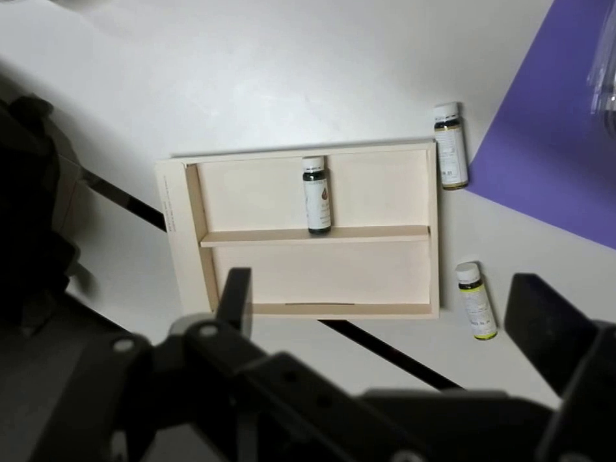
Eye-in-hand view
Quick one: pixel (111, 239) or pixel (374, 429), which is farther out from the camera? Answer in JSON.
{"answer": "pixel (111, 239)"}

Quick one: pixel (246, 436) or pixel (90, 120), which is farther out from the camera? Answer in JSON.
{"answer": "pixel (90, 120)"}

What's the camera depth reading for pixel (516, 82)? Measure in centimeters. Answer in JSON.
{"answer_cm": 43.5}

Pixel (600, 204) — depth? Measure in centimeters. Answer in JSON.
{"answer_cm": 45.2}

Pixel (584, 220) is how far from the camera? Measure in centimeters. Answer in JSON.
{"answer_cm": 45.9}

